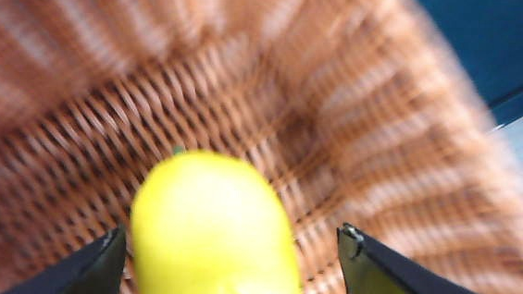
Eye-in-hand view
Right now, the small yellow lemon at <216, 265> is 1.3 centimeters from the gripper tips.
